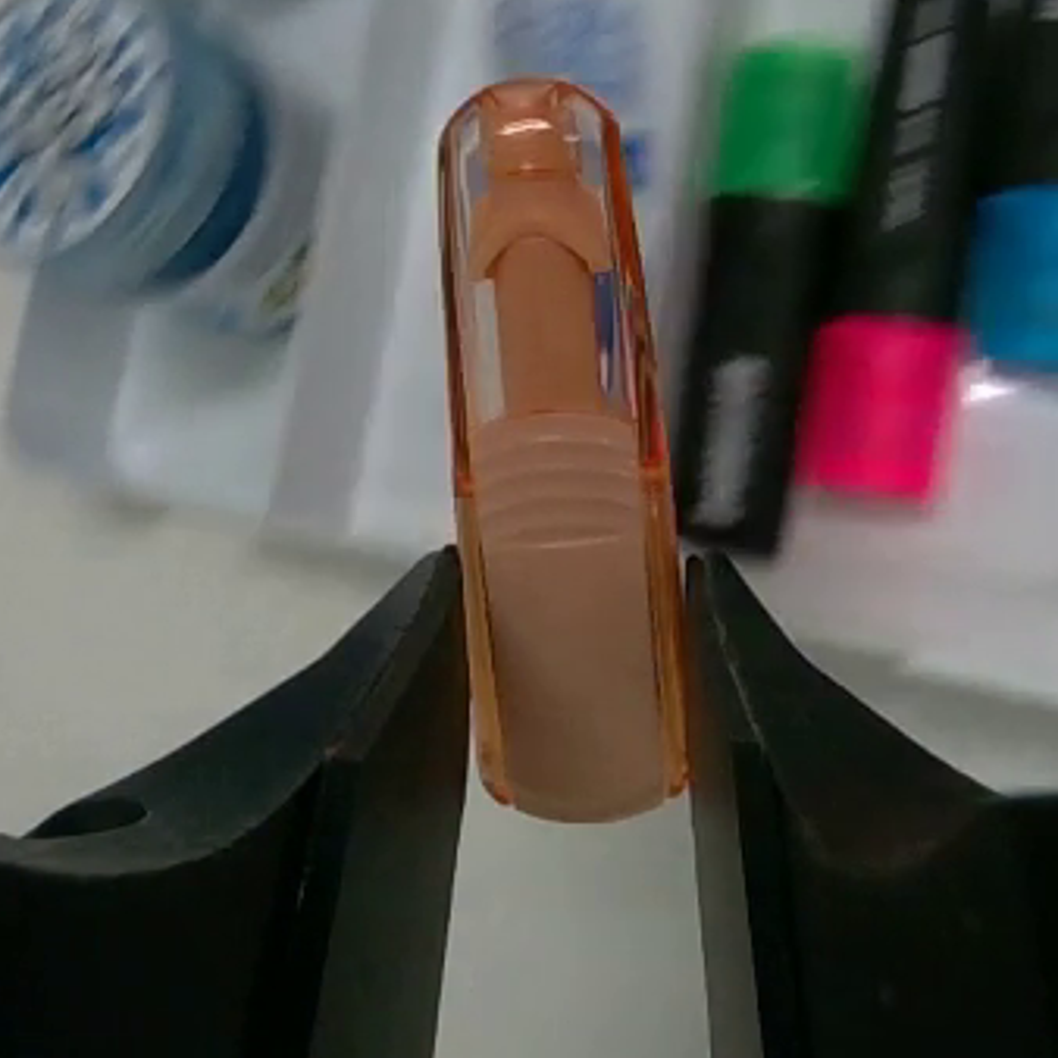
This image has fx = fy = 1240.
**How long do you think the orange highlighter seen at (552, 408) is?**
0.08 metres.

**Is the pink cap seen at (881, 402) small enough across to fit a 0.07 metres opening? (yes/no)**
Yes.

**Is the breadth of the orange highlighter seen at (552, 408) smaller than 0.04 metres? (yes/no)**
Yes.

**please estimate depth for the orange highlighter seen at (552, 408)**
0.14 metres.

